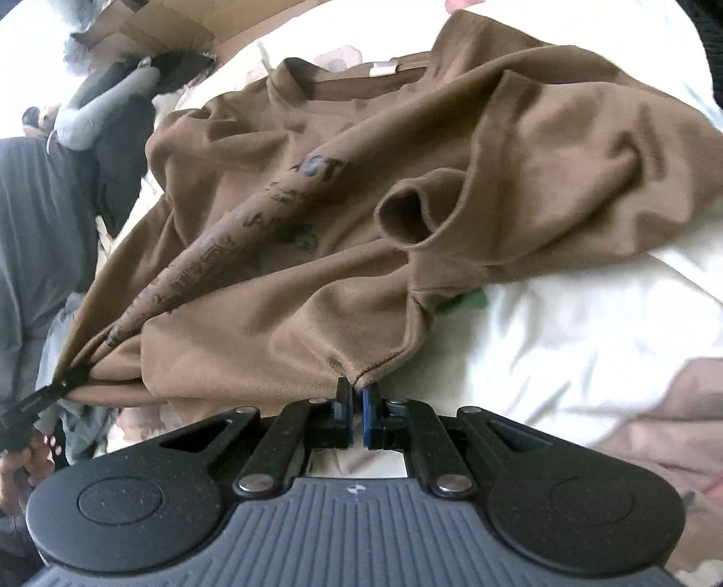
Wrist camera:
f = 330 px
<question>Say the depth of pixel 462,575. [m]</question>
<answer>about 0.033m</answer>
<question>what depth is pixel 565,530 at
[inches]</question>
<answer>about 1.4in</answer>
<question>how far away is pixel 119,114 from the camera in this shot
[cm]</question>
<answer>about 43.0cm</answer>
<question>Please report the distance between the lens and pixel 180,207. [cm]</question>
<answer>about 24.8cm</answer>
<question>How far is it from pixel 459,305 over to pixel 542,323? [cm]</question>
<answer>about 4.7cm</answer>
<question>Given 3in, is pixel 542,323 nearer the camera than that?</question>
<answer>no</answer>
